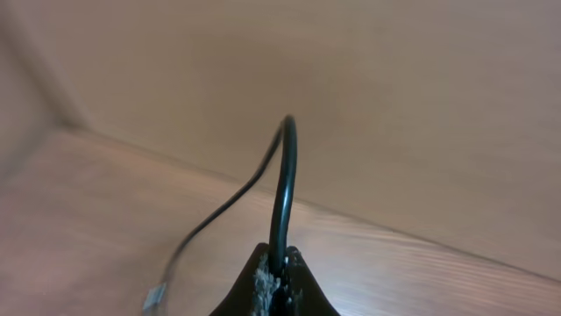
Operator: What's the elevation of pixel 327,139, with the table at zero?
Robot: ~19.1cm
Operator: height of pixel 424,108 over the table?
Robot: ~28.8cm
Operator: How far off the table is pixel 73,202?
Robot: ~0.0cm
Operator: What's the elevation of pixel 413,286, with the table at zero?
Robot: ~0.0cm
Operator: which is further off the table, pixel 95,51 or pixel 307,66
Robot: pixel 307,66
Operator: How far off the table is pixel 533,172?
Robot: ~25.0cm
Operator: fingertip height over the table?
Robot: ~39.0cm
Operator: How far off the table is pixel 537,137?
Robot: ~29.8cm
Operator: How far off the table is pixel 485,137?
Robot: ~27.7cm
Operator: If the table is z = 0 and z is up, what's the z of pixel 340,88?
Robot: ~27.9cm
